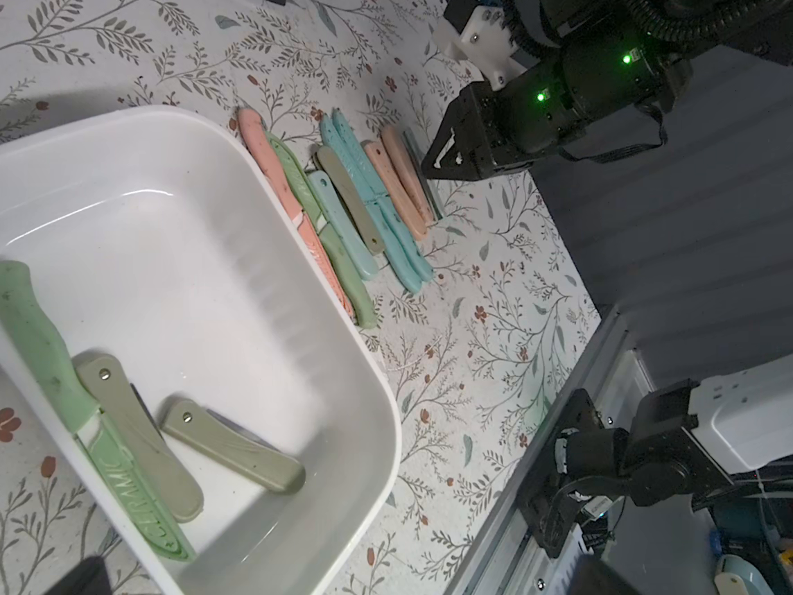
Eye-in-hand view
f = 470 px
Identify the one closer to the camera: the green sheathed fruit knife or the white storage box.

the green sheathed fruit knife

The length of the white storage box is what?

247 mm

How wide should I open the fingers to get around the white storage box?

163 mm

